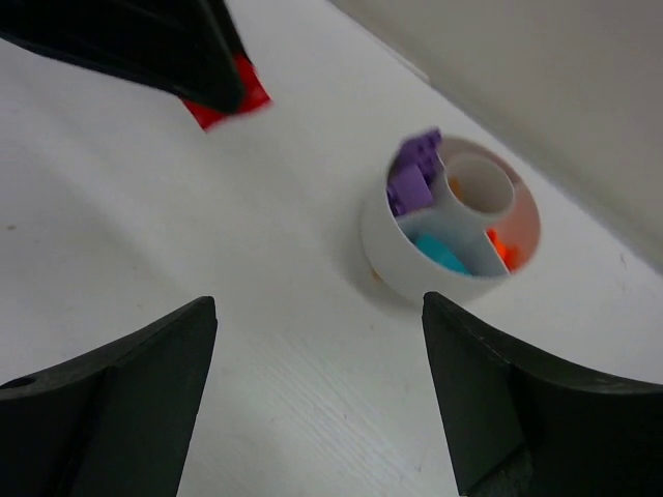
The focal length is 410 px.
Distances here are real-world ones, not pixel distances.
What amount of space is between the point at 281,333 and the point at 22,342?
0.652ft

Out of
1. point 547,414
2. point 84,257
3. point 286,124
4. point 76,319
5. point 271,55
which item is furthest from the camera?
point 271,55

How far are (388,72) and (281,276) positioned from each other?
340mm

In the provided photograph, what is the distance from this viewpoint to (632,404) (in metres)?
0.045

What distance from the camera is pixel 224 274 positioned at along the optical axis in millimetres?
371

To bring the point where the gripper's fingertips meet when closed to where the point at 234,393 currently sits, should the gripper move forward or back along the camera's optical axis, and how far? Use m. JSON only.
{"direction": "forward", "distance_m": 0.180}

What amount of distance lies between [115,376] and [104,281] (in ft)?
0.994

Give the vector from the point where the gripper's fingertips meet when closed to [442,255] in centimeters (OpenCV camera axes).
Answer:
(9.2, -1.6, 17.6)

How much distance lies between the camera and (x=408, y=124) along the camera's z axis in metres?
0.516

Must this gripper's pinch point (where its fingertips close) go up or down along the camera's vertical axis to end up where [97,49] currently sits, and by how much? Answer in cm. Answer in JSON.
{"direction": "up", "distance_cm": 8.7}

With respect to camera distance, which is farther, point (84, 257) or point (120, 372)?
point (84, 257)

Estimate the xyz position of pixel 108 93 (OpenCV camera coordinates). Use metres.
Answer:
(-0.239, -0.168, 0.430)

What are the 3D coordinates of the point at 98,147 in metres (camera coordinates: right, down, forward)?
(-0.231, -0.102, 0.399)

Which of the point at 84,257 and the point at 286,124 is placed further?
the point at 286,124

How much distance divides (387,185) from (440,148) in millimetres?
83

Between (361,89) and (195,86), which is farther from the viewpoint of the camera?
(361,89)

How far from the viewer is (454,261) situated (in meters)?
0.331

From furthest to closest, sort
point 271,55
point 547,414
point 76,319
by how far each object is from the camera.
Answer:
point 271,55 → point 76,319 → point 547,414

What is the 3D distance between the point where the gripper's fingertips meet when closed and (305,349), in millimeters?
220

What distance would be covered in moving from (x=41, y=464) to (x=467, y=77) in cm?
61.5

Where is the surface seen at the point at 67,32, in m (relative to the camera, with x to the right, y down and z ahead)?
(-0.086, -0.071, 0.131)

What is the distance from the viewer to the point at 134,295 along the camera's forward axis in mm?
345

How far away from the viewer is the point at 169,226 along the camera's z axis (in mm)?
380

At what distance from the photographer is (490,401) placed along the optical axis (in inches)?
3.37

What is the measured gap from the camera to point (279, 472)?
1.021 ft

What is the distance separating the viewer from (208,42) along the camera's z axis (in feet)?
0.465
